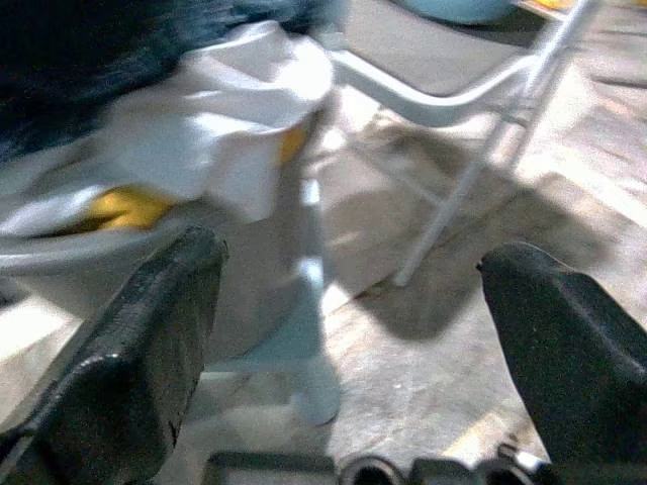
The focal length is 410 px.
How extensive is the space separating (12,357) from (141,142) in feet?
2.708

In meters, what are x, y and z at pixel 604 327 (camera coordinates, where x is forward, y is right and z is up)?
(0.064, 0.044, -0.014)

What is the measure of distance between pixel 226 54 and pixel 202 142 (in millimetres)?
45

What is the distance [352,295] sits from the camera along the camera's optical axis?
0.835 m

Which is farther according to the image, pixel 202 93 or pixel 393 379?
pixel 393 379

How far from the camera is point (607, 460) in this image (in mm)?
64

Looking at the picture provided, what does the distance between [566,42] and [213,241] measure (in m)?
0.704

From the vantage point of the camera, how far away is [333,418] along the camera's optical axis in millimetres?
700

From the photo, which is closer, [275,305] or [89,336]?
[89,336]

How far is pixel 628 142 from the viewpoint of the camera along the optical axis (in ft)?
3.464

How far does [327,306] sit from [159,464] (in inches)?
29.93

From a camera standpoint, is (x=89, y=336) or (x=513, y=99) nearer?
(x=89, y=336)

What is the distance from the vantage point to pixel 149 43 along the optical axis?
0.553 feet

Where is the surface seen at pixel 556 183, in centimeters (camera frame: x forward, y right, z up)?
(98.2, 56.5, 14.0)

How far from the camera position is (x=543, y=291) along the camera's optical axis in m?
0.076

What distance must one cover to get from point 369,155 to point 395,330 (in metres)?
0.451

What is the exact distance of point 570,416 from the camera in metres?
0.070

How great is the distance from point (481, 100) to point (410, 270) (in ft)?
1.215

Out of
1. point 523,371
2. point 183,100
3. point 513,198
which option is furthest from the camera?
point 513,198

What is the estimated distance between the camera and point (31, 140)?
0.176 metres

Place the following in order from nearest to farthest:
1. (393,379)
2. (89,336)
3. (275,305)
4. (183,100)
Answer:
(89,336)
(183,100)
(275,305)
(393,379)

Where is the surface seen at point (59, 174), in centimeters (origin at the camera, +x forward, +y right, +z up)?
(19.5, -12.7, 3.2)

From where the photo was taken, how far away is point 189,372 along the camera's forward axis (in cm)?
7.8
